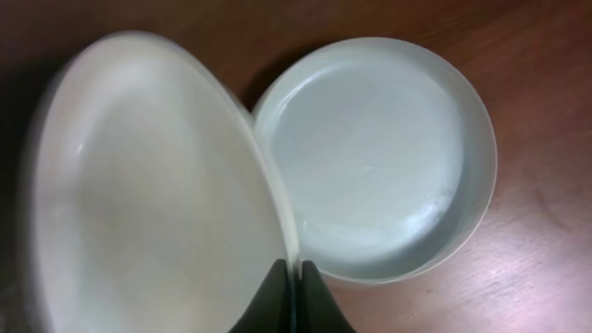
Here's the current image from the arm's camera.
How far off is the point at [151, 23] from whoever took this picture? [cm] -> 27.1 centimetres
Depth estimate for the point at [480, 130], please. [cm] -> 25.0 centimetres
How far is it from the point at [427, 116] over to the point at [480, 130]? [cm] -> 4.5 centimetres
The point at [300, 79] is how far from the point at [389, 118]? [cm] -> 8.4 centimetres
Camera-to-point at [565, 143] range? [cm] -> 25.1 centimetres
